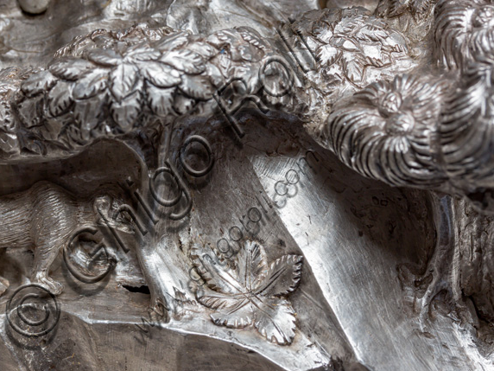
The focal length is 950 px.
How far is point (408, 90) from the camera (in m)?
0.230
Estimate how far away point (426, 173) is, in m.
0.222
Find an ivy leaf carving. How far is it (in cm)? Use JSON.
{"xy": [251, 291], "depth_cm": 25.6}
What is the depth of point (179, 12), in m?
0.271
